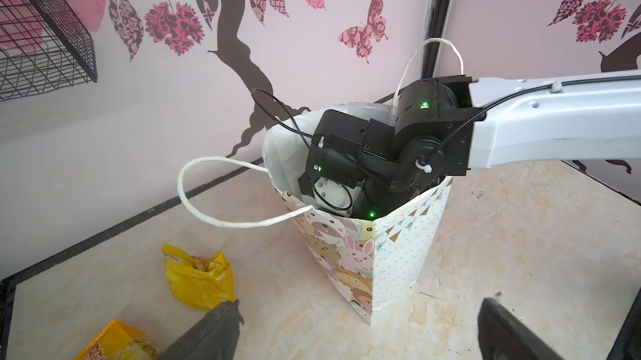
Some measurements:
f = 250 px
[request] How far is the yellow packet seen at (202, 288) beyond where the jaws currently end, along the gripper axis? Answer in centimetres. Leave out the unit.
[reply] 21.5
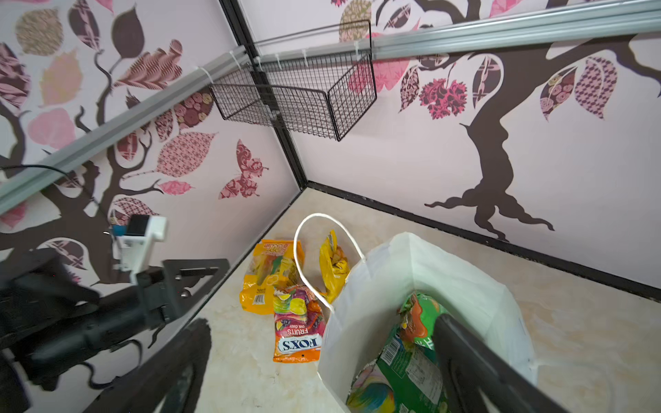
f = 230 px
[request] How far is the green snack packet seen at (421, 310) beyond where the jaws currently end, along the gripper axis? Answer in centimetres. Leave out the unit.
[reply] 15.3
